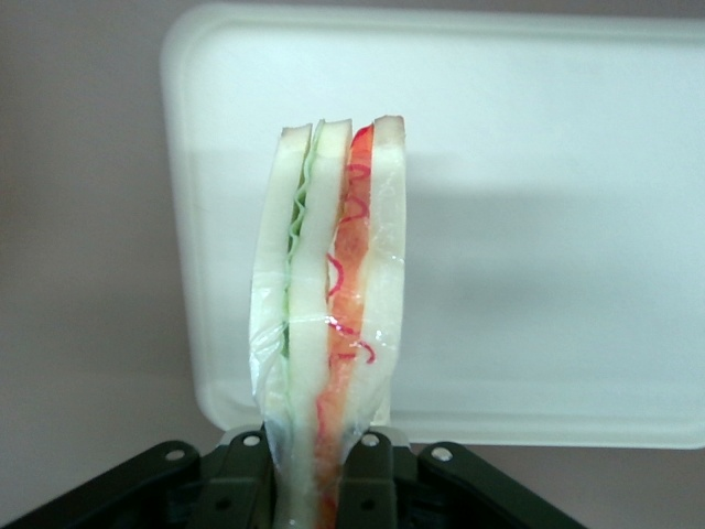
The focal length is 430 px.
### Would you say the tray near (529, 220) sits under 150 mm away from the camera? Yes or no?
no

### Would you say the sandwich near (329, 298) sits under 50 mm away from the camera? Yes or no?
no

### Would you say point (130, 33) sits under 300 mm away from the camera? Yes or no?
yes

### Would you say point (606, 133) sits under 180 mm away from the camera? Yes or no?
no

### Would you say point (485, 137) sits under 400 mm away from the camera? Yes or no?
yes

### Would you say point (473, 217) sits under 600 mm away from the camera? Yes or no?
yes

